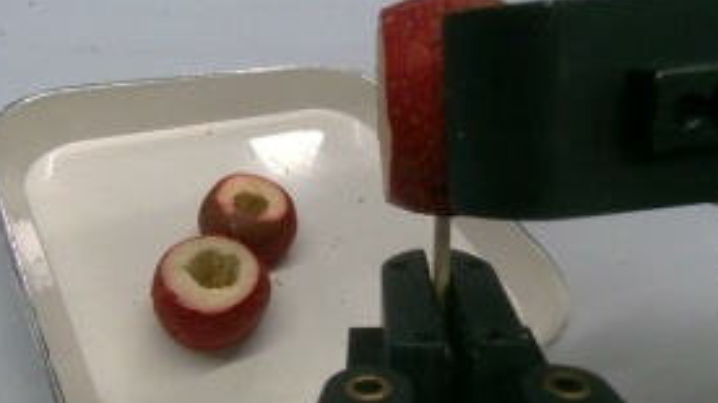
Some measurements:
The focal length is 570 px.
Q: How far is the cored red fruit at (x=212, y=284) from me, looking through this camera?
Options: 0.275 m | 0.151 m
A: 0.151 m
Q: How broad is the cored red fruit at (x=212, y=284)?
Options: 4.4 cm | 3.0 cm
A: 3.0 cm
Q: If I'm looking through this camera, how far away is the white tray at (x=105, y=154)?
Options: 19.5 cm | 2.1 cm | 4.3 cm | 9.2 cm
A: 19.5 cm
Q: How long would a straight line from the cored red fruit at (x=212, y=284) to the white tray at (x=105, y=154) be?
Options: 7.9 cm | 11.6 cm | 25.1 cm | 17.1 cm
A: 7.9 cm
